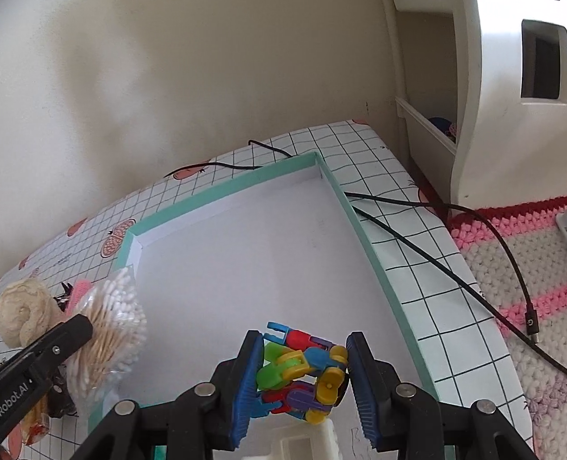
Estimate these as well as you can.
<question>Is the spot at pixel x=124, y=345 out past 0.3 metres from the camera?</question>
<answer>No.</answer>
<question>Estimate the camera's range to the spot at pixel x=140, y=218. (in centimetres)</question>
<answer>36.1 centimetres.</answer>
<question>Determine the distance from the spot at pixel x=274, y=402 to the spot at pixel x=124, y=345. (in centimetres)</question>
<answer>11.0 centimetres.</answer>
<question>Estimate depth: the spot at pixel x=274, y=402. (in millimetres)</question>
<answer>92 millimetres.</answer>
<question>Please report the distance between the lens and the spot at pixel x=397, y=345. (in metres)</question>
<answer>0.143 metres.</answer>
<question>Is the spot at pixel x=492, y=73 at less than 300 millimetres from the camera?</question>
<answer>Yes.</answer>
